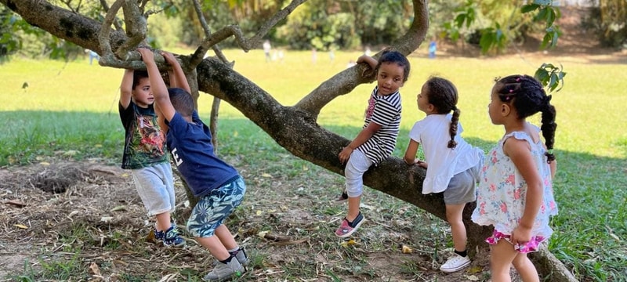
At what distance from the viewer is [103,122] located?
931 cm

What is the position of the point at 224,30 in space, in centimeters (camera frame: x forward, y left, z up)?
(303, 49, 61)

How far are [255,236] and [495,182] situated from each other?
1.82m

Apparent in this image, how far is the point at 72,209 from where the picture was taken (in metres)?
4.24

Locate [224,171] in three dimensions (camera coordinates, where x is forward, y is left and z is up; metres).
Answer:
(3.09, 0.50, -0.18)

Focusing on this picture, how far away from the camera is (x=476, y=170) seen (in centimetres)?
313

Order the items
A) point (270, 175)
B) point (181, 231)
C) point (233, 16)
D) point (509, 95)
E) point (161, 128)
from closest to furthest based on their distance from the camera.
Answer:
point (509, 95)
point (161, 128)
point (181, 231)
point (270, 175)
point (233, 16)

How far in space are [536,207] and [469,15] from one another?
7.58 feet

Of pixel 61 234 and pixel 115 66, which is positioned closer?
pixel 115 66

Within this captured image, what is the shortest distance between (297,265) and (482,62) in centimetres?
2359

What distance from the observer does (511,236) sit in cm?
257

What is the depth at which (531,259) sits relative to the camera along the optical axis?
3158 millimetres

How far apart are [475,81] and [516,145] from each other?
718 inches

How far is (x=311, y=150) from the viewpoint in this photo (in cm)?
346

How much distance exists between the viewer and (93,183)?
498 cm

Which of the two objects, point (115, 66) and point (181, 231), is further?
point (181, 231)

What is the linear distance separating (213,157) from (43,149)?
405 centimetres

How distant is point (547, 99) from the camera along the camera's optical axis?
2.51m

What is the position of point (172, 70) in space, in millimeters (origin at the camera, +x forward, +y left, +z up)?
(3299, 851, 424)

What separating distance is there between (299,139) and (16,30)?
4178 mm

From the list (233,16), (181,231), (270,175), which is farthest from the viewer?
(233,16)

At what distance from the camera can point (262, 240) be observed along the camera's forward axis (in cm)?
376
